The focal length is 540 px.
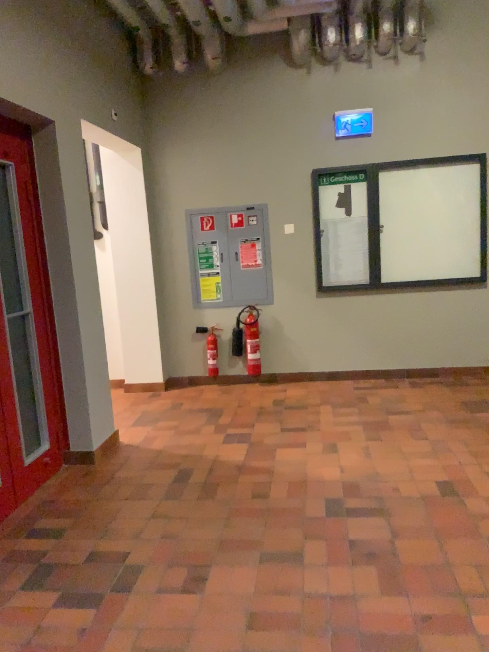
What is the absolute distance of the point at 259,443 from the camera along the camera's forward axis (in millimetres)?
3766

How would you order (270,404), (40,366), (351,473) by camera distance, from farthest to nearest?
(270,404) → (40,366) → (351,473)

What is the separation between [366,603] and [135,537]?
1150 millimetres

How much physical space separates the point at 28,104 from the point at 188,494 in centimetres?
233

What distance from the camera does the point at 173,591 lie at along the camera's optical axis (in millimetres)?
2219

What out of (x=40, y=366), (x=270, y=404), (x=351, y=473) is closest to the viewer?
(x=351, y=473)

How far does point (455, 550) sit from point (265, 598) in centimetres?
89

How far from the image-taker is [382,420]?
4047 millimetres

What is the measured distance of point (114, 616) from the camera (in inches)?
82.4

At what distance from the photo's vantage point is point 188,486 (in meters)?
3.16

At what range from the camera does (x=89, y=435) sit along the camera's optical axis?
371cm

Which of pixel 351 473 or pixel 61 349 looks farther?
pixel 61 349

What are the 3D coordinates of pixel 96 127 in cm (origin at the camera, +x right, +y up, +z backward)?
(-110, 143, -406)

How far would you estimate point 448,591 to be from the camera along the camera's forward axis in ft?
6.95

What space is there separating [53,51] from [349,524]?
3186 mm

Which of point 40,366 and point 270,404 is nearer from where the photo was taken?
point 40,366

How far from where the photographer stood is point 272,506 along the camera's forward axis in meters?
2.85

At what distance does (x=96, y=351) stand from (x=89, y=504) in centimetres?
113

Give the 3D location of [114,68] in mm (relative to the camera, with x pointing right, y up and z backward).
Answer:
(-1047, 2032, -4414)

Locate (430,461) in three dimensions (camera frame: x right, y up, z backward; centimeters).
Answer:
(113, -86, -328)

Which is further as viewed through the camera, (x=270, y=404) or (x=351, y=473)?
(x=270, y=404)

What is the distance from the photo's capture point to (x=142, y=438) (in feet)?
13.1

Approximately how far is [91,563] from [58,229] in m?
1.98
